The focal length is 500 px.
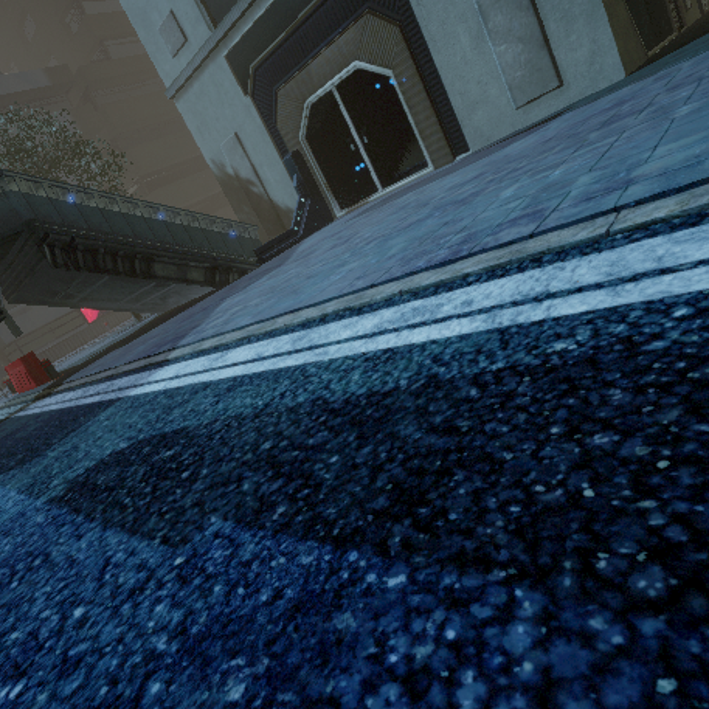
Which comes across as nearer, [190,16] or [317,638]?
[317,638]

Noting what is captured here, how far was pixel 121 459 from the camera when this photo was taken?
2896 millimetres

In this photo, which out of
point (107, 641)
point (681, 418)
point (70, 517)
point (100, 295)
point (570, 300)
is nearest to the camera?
point (681, 418)

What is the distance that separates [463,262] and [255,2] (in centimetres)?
1352

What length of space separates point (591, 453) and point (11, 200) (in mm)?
11105

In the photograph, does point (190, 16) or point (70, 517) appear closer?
point (70, 517)

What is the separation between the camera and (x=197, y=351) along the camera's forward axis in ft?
17.3

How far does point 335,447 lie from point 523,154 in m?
6.12

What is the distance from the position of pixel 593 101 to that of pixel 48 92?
32070 millimetres

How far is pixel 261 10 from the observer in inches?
510

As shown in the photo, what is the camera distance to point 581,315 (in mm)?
1863

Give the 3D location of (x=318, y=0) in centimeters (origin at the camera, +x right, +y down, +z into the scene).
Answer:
(-93, -867, 1208)

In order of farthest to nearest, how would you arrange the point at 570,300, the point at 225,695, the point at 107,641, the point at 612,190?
the point at 612,190, the point at 570,300, the point at 107,641, the point at 225,695

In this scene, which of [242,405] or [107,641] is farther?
[242,405]

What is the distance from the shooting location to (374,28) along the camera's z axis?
1174 cm

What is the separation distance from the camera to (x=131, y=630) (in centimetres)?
134

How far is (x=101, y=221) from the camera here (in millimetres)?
10217

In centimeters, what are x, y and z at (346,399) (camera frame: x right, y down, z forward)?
(-5, 19, 214)

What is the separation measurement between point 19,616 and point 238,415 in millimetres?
1279

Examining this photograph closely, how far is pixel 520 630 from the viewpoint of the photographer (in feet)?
2.90

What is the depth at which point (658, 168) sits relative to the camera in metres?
2.96

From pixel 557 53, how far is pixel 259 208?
975cm

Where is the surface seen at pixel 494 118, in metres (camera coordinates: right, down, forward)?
(3.03, -5.26, 11.46)
